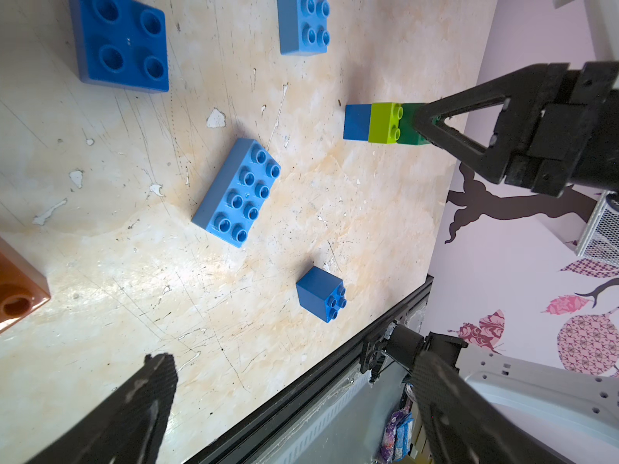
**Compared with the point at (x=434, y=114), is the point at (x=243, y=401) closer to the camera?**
No.

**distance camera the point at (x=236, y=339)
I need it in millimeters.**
226

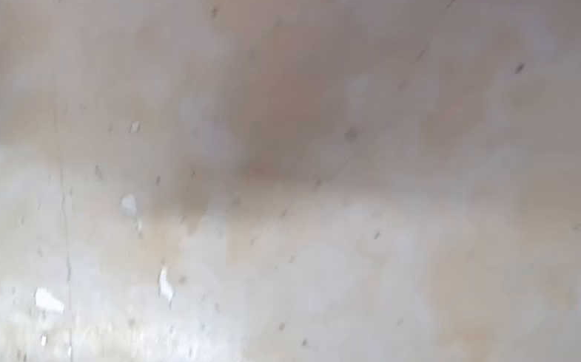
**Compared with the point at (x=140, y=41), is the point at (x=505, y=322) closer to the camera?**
No.

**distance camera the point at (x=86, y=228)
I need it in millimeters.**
153

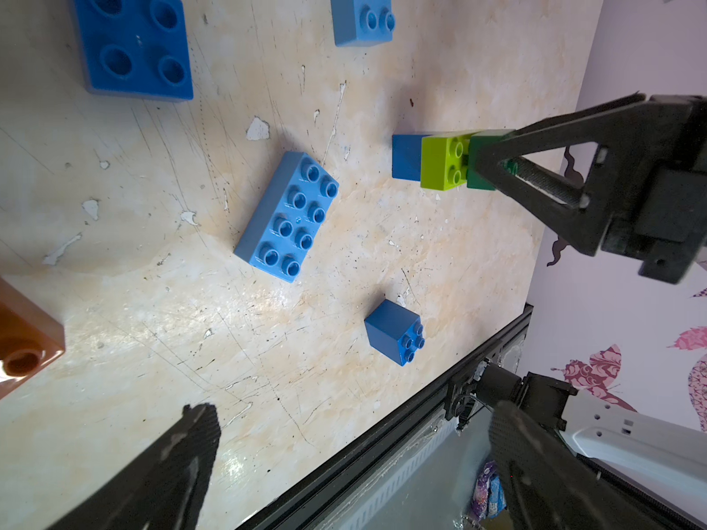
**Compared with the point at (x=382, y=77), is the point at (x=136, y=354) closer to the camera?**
Yes.

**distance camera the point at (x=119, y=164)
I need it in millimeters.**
119

